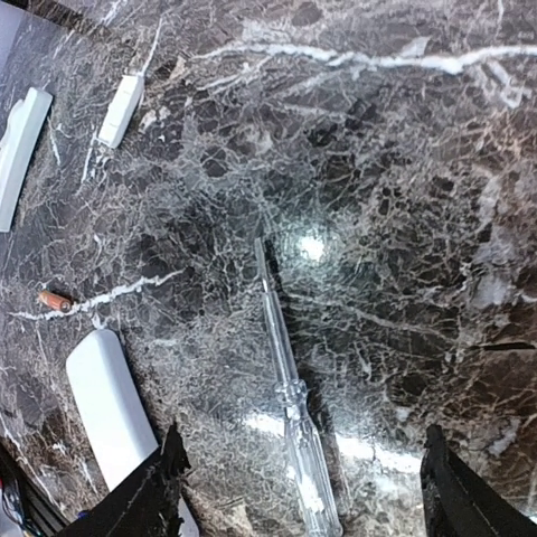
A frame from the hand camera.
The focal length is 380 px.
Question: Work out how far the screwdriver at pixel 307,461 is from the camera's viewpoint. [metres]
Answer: 0.142 m

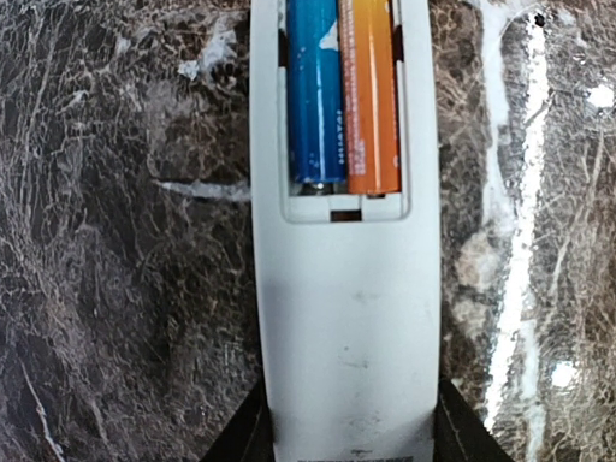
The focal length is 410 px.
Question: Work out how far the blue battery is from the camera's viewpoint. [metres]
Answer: 0.076 m

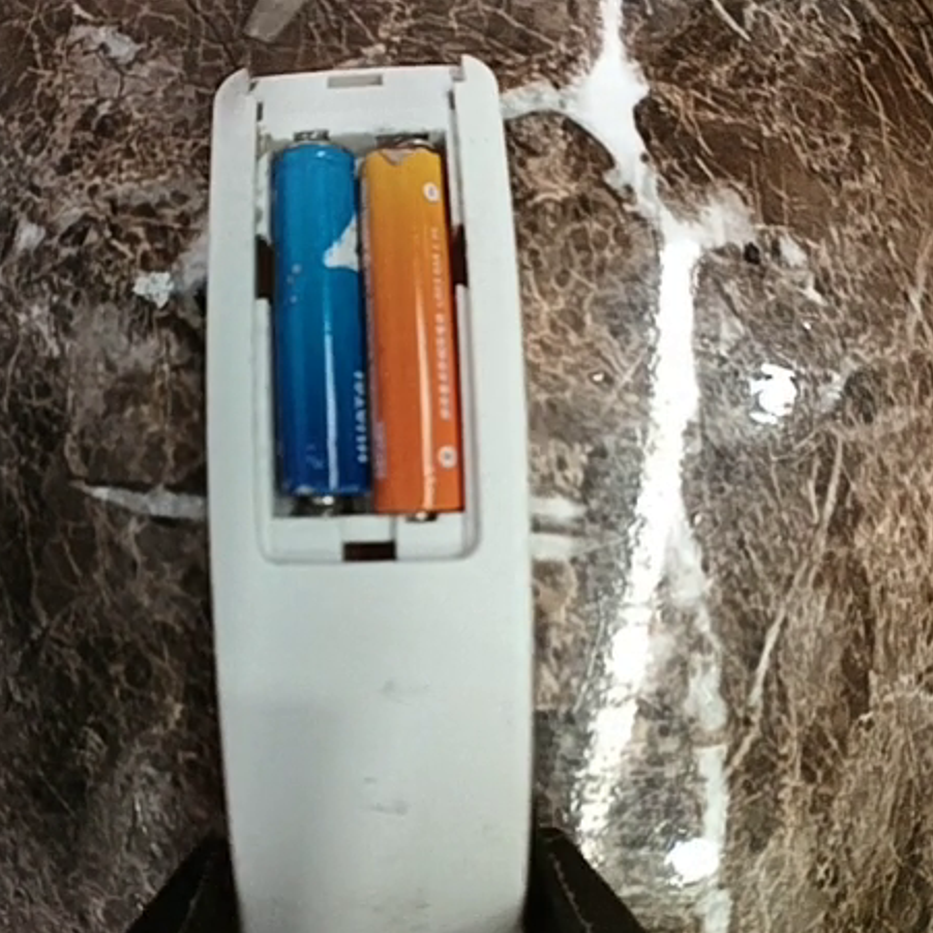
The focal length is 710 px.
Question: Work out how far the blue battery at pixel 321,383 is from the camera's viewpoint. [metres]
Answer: 0.076 m

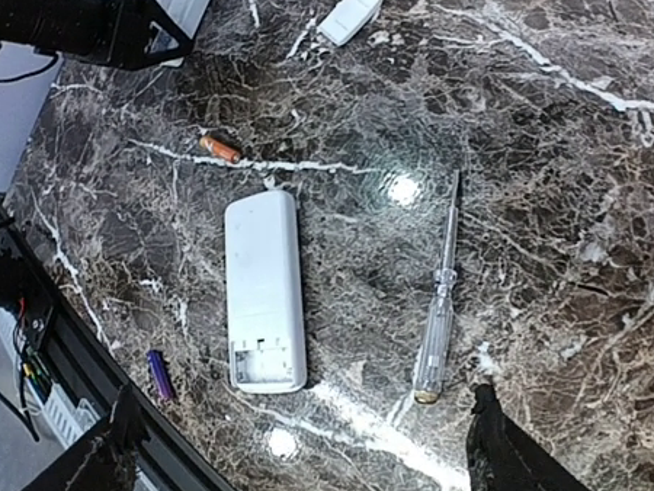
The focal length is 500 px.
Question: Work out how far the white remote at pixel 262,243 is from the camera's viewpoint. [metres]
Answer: 0.325 m

